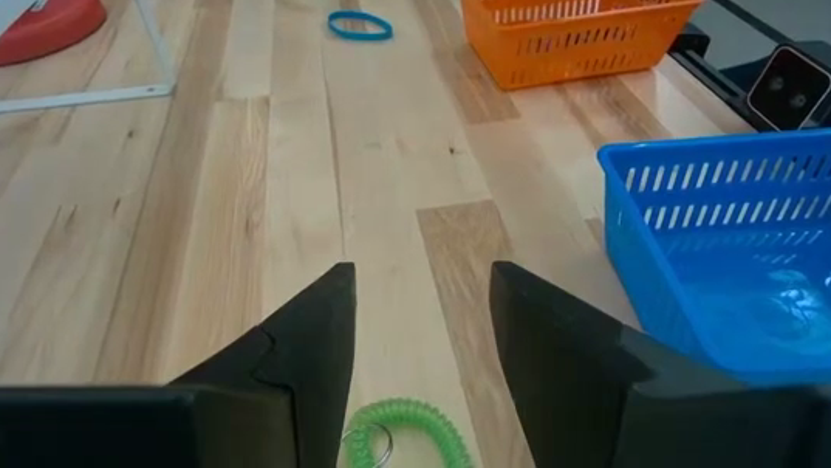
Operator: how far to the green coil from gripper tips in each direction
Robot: left: 5mm, down: 97mm and forward: 64mm
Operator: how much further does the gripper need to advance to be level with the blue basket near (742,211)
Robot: 137mm
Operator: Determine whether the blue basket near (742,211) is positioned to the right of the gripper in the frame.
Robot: yes
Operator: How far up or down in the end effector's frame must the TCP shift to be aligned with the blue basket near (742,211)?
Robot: down: 39mm
